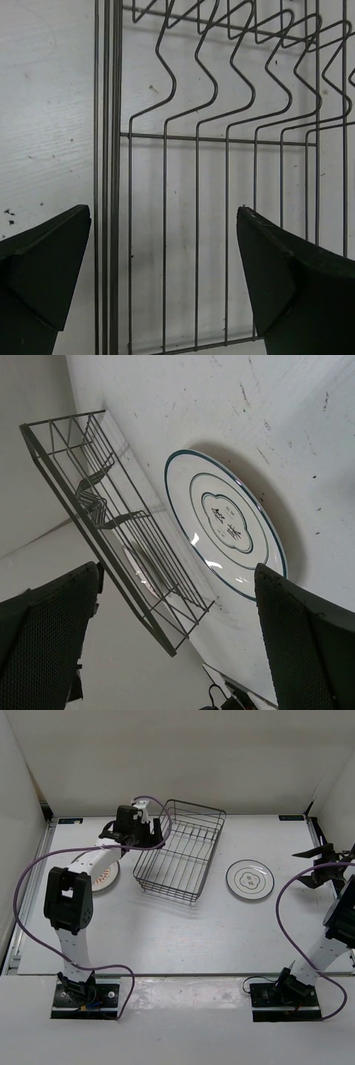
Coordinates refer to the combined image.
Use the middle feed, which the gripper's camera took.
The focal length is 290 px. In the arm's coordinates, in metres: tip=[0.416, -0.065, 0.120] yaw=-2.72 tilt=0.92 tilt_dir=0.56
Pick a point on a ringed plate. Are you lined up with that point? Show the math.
Ringed plate: pixel (227, 529)
Where the gripper would land if it went straight down: (312, 477)
Error right in the picture ≈ -0.056 m
Error up in the picture ≈ -0.121 m
Picture right, in the arm's axes = (cos(yaw), sin(yaw)) = (cos(-2.72), sin(-2.72)) = (-0.912, -0.409)
Picture up, in the arm's axes = (-sin(yaw), cos(yaw)) = (0.409, -0.912)
Move = error right × picture right + error up × picture up = -0.056 × (-0.912, -0.409) + (-0.121) × (0.409, -0.912) = (0.002, 0.133) m
Goal = tip + move = (0.416, -0.065) + (0.002, 0.133) = (0.418, 0.068) m
Length of the move = √(0.002² + 0.133²) = 0.133 m
Lined up (within 0.02 m)? 0.133 ≥ 0.02, so no
